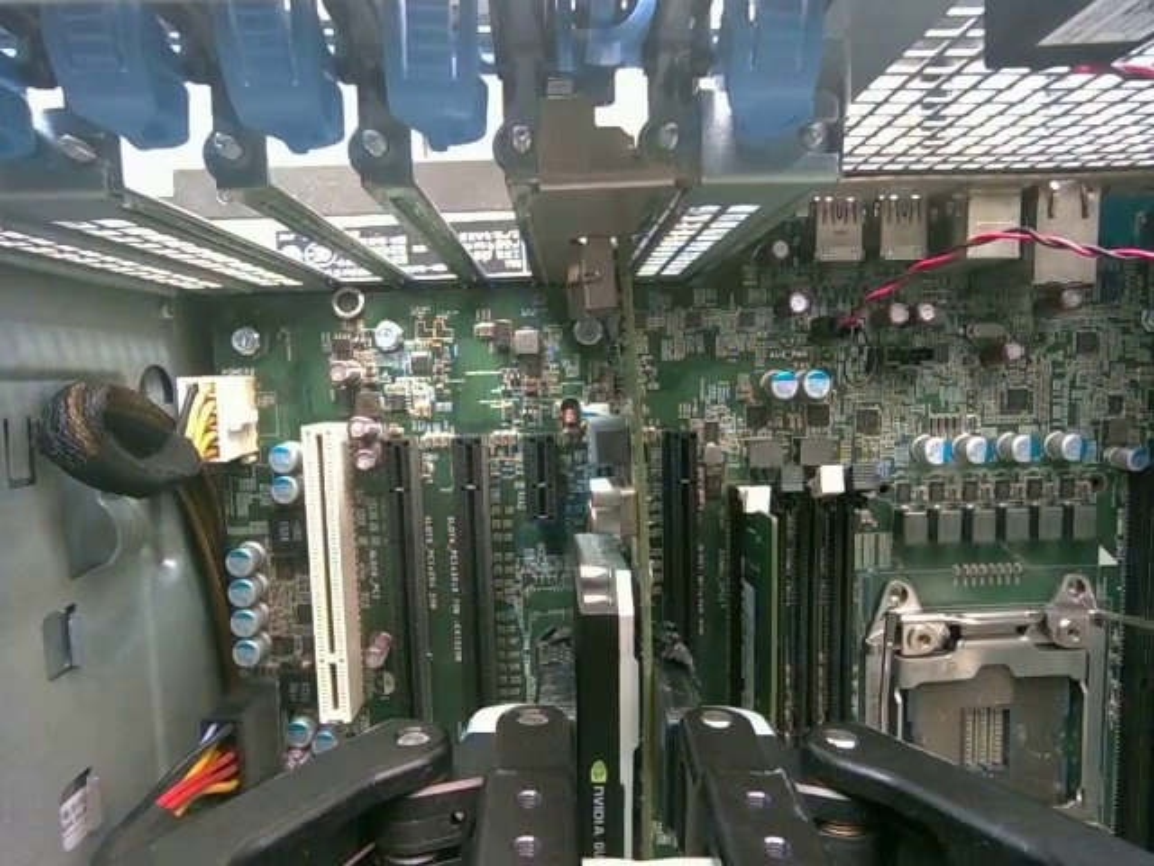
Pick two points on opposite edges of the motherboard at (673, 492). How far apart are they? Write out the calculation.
Physical size ≈ 26.6 cm
Edges: (253, 462), (1127, 525)
Size in the image = sqrt((1127 - 253)^2 + (525 - 462)^2) = 876 px
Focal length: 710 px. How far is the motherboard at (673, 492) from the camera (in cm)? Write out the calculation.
Distance = focal length * physical size / size in the image = 710 * 26.6 / 876 = 21.6 cm
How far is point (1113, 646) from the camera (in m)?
0.219
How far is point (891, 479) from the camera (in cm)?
21.4
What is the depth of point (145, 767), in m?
0.180
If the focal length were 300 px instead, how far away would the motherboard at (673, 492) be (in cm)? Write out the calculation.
Distance = focal length * physical size / size in the image = 300 * 26.6 / 876 = 9.1 cm
